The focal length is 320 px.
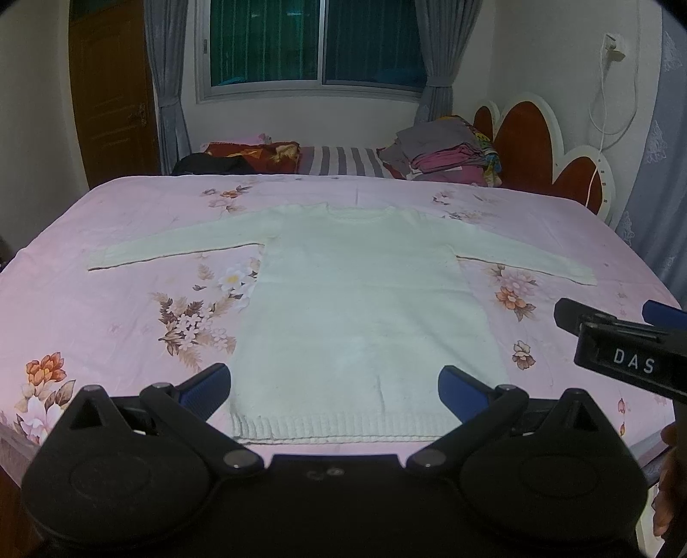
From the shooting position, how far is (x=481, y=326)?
0.447 metres

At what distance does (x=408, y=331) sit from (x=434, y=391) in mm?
102

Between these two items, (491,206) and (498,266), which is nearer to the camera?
(498,266)

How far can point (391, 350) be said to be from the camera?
0.407m

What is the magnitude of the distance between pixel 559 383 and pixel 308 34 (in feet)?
7.617

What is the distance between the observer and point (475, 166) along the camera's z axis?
1.526 m

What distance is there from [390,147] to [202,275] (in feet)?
6.084

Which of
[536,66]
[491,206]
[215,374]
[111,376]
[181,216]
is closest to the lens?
[215,374]

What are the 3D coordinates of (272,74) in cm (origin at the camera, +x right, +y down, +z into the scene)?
(-44.8, -150.0, 181.2)

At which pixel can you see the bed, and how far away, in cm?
(107, 309), 43.0 cm

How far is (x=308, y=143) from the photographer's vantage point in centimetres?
209.0

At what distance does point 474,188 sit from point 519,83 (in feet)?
4.120

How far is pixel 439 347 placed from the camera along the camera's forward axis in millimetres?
413

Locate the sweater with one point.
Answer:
(365, 301)

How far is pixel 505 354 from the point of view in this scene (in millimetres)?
408

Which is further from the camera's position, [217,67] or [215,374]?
[217,67]

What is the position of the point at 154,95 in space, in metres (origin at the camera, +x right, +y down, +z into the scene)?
(-1.328, -1.418, 1.718)

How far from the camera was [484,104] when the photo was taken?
5.709ft

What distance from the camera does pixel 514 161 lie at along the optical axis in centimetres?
148.7
